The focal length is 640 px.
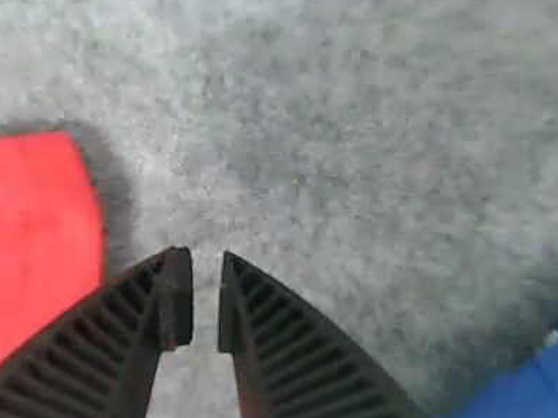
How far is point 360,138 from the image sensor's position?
15.1 cm

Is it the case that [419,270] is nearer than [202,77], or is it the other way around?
[202,77]

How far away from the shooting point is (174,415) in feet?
0.55

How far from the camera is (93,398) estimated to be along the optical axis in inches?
3.51

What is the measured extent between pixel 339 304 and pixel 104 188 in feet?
0.21

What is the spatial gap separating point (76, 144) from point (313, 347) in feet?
0.23

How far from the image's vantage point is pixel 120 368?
0.316ft

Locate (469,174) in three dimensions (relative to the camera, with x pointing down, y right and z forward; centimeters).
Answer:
(-0.9, 4.6, 15.8)

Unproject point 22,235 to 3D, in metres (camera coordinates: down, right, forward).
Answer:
(0.006, -0.054, 0.133)

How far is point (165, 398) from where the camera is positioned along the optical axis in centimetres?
16.5

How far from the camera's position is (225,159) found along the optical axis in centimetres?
14.8

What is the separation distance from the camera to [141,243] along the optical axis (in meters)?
0.15

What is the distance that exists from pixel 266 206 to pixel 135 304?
0.05 metres

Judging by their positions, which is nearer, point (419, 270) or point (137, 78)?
point (137, 78)

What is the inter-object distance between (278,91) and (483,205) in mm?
58

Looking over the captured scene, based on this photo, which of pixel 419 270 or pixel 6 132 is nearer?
pixel 6 132

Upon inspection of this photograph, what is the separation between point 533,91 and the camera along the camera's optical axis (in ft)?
0.50

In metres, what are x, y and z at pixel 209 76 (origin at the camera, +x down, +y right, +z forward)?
(-0.030, -0.015, 0.141)

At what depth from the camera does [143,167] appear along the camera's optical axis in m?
0.15

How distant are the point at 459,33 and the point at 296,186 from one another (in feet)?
0.17
